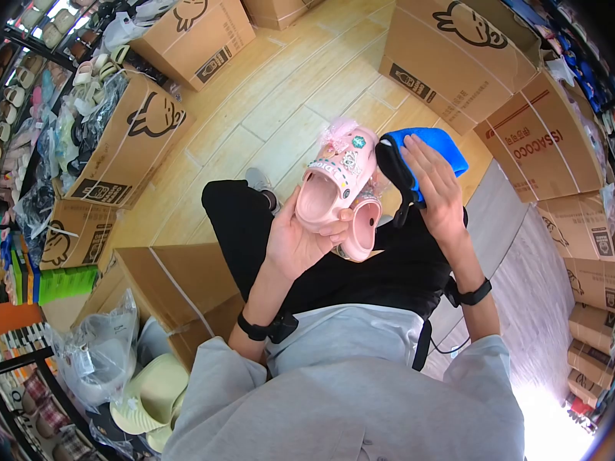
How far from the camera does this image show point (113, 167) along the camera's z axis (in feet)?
2.736

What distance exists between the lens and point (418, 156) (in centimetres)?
27.8

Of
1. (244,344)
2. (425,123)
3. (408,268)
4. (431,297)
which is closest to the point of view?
(244,344)

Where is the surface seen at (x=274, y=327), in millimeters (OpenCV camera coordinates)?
(-60, 177, 404)

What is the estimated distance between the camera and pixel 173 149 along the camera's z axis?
121.1 cm

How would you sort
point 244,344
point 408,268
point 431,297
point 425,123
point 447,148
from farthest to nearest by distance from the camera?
point 425,123 → point 408,268 → point 431,297 → point 244,344 → point 447,148

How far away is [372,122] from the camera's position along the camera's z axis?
1106 mm

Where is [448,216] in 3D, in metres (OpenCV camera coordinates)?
(0.194, -0.020, 0.283)

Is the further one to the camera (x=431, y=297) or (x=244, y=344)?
(x=431, y=297)

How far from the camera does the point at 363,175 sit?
30.6cm

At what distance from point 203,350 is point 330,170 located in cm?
36.6

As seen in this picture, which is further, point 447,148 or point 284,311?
point 284,311

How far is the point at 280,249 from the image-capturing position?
34.1 cm

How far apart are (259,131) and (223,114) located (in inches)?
10.74

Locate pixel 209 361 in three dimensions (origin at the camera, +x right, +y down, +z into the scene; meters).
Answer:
(-0.155, 0.210, 0.312)

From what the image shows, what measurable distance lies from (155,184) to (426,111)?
1.688 meters

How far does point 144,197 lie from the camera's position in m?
1.217

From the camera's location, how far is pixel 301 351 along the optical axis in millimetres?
421

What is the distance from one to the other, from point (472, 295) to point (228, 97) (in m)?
1.456

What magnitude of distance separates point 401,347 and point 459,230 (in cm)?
28.7

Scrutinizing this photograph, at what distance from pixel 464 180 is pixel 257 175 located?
1.134m

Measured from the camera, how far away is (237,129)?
47.42 inches
